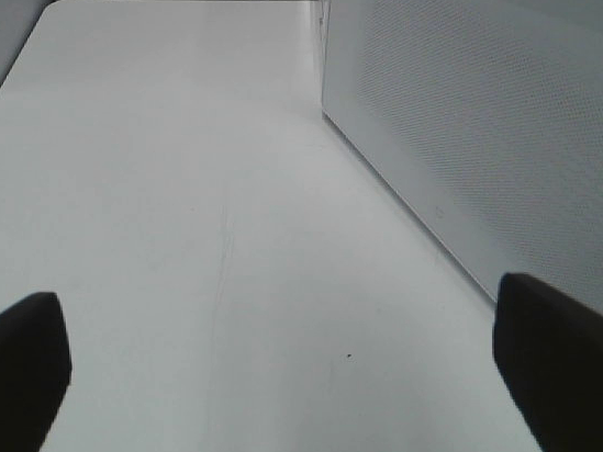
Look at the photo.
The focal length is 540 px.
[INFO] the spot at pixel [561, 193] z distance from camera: 312 millimeters
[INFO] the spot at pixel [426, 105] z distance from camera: 388 millimeters
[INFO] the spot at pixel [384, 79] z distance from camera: 420 millimeters
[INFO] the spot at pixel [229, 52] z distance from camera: 608 millimeters
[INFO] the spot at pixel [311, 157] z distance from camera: 509 millimeters
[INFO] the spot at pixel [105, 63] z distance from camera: 592 millimeters
